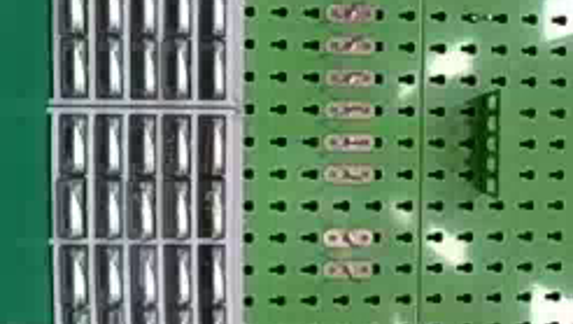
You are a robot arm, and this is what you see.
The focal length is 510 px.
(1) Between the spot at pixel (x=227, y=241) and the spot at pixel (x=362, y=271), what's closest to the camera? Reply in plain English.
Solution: That would be the spot at pixel (x=227, y=241).
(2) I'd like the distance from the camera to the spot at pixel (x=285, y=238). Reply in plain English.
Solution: Somewhere near 0.794 m.
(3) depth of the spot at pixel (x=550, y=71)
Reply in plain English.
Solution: It's roughly 0.774 m from the lens.
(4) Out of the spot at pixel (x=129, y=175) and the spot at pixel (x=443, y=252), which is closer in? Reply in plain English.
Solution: Should be the spot at pixel (x=129, y=175).
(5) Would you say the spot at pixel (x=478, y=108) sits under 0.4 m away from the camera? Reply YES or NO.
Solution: NO
